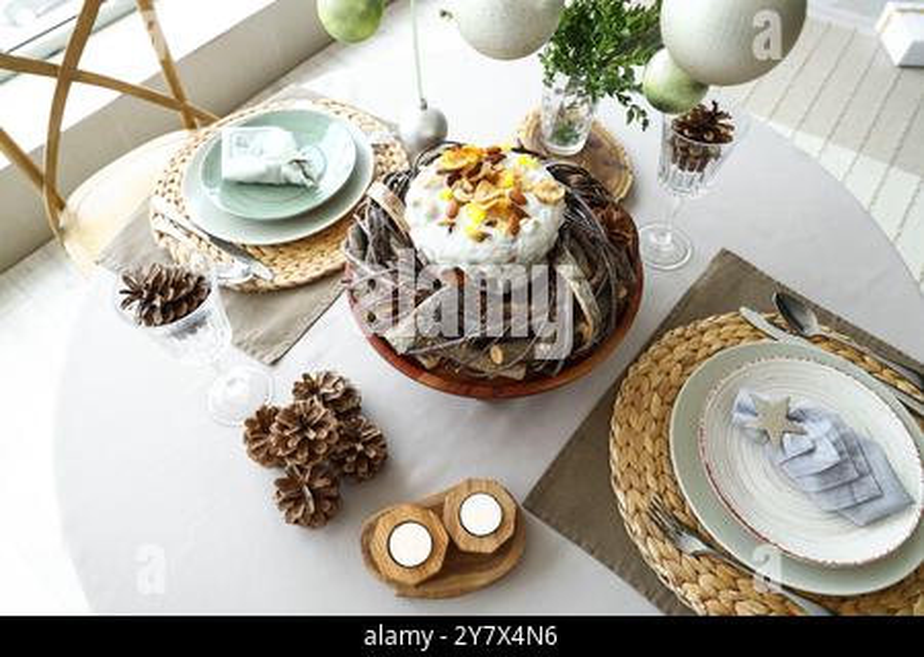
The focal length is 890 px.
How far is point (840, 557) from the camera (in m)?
0.794
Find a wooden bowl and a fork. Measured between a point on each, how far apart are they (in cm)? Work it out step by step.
Wooden bowl: pixel (512, 384), depth ≈ 88.1 cm
Fork: pixel (703, 549), depth ≈ 81.7 cm
Offset across the image ≈ 22.6 cm
Depth offset = 88.1 - 81.7 = 6.4 cm
Distance = √(offset across the image² + depth offset²) = √(22.6² + 6.4²) = 23.5 cm
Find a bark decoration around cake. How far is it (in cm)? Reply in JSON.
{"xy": [491, 263], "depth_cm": 86.2}
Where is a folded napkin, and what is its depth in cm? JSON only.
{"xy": [828, 460], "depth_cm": 82.3}
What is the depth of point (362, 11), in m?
0.847
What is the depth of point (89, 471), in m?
0.927
